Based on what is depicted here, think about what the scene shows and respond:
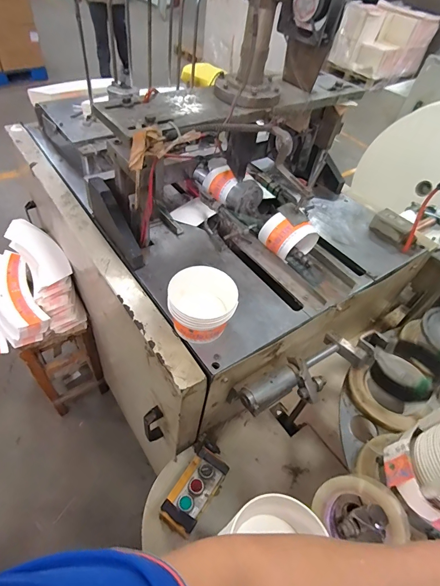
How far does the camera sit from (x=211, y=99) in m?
0.69

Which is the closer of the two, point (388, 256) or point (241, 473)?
point (241, 473)

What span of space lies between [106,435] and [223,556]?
1318 mm

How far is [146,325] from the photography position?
619 mm

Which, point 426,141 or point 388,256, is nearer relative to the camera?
point 388,256

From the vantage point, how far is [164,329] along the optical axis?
2.005 ft

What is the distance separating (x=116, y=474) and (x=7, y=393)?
0.63 meters

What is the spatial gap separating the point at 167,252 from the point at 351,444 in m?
0.53

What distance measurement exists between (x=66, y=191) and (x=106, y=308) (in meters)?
0.39

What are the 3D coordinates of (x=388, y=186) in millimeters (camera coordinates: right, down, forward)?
(1148, -723, 2416)

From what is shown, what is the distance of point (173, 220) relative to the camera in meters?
0.81

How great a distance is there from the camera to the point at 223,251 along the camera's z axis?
2.515 ft

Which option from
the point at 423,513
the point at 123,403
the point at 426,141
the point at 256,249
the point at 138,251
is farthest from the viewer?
the point at 426,141

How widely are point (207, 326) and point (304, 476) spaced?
1.487 ft

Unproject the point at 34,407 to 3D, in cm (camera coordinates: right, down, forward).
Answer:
(-83.7, 51.9, 147.1)

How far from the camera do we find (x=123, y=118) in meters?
0.58

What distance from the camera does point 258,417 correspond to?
835 mm

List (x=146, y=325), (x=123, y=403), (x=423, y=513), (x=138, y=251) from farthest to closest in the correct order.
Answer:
1. (x=123, y=403)
2. (x=138, y=251)
3. (x=146, y=325)
4. (x=423, y=513)

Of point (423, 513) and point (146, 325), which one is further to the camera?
point (146, 325)

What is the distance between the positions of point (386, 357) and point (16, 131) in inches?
44.69

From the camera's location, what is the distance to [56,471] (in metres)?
1.31

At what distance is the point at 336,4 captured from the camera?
2.059 feet

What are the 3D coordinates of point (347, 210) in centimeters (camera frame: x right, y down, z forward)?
(34.0, -21.9, 93.9)
